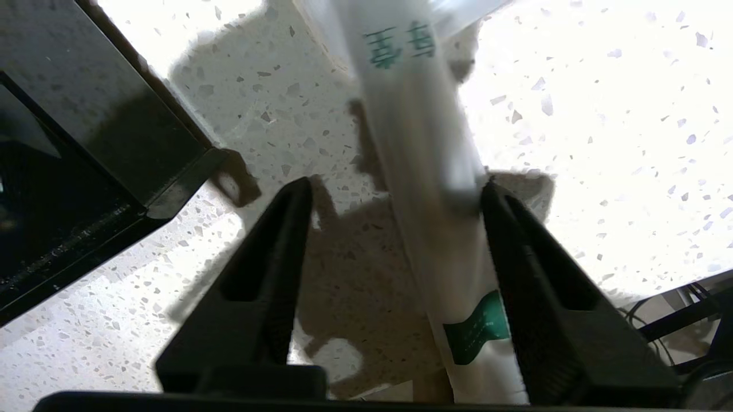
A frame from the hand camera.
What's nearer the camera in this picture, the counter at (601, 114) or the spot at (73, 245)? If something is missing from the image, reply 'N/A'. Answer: the counter at (601, 114)
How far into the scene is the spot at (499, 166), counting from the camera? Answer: approx. 128 millimeters
